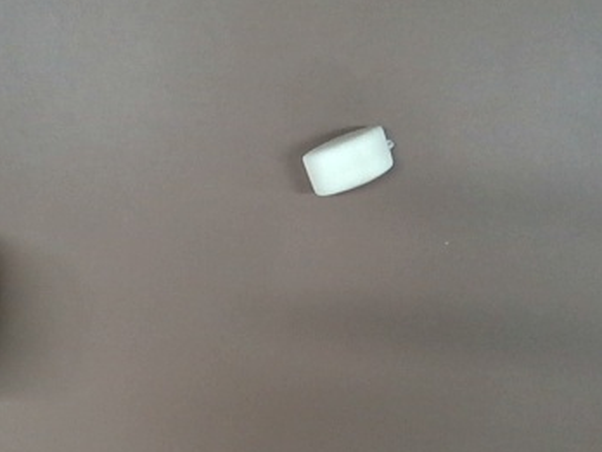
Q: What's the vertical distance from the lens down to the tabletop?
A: 534 millimeters
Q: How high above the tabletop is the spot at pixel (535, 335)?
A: 0 millimeters
